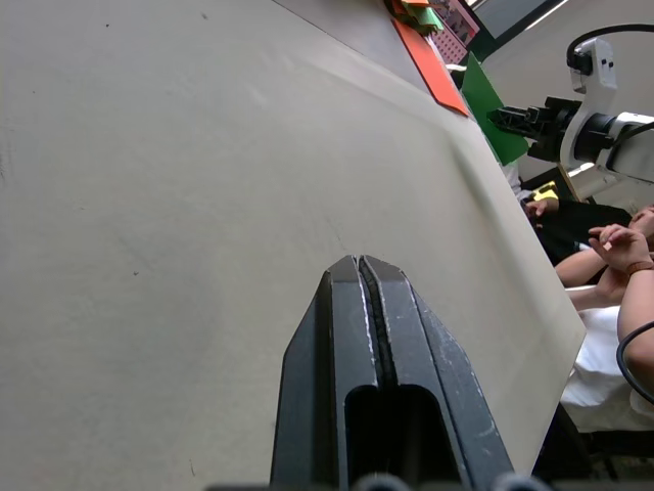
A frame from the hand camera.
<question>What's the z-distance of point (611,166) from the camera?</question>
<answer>about 42.2 centimetres</answer>
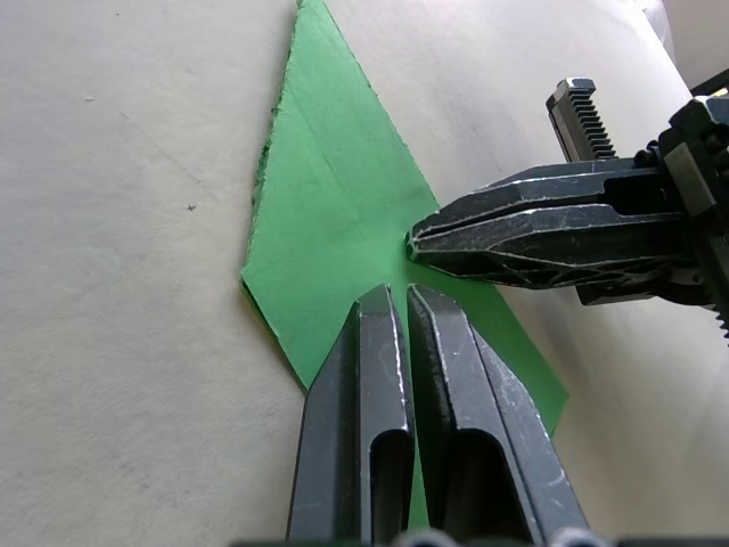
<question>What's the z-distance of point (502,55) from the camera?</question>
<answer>about 21.5 centimetres</answer>
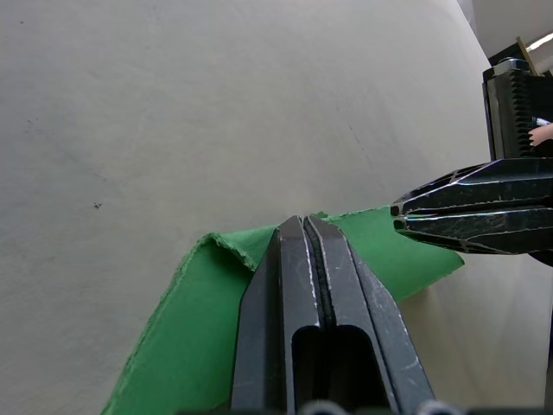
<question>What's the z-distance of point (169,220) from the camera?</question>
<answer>about 8.6 centimetres</answer>
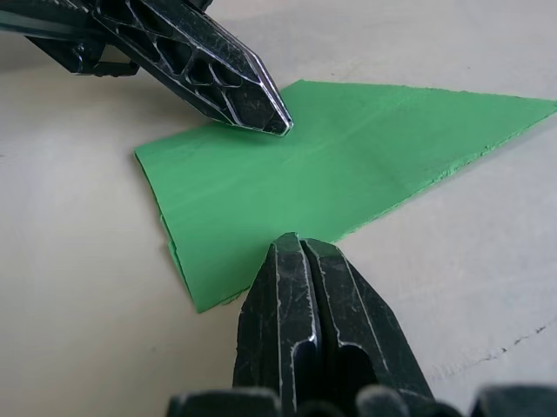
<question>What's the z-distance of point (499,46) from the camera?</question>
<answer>about 16.3 centimetres</answer>
